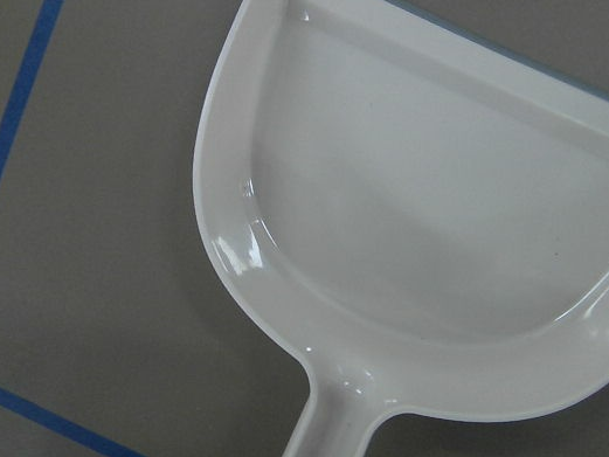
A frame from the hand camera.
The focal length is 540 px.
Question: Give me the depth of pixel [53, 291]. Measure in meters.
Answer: 0.307 m.

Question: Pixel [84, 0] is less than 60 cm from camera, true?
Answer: Yes

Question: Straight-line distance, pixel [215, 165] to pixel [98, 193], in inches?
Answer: Roughly 2.9 in.

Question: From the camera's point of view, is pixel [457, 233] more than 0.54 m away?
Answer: No

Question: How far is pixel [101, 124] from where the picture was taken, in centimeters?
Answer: Depth: 29.4 cm.

